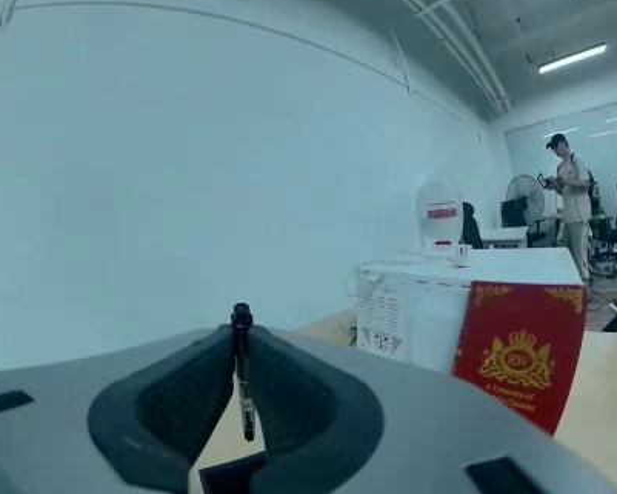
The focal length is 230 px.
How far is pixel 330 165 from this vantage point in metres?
1.13

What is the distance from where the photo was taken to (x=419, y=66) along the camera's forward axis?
197.0 centimetres

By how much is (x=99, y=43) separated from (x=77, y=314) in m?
0.99

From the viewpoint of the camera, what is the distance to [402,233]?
157.3 centimetres

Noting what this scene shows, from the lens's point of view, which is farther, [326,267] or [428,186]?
[428,186]

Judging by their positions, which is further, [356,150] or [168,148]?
[356,150]

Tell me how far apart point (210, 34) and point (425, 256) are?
1.16 metres

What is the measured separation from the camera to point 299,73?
999 mm

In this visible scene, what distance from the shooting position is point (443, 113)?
7.389ft

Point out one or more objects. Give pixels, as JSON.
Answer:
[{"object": "thin black pen", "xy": [242, 359]}]

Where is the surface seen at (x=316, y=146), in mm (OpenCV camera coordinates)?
(53, -474, 1071)

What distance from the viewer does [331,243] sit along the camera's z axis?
1150 millimetres

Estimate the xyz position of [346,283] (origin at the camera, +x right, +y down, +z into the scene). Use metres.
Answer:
(0.198, 0.188, 1.236)

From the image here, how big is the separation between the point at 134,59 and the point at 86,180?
505 mm

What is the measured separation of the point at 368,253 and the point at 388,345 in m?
0.82

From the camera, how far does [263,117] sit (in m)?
0.88

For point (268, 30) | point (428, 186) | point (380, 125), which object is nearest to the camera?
point (268, 30)

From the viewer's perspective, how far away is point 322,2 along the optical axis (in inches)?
45.22
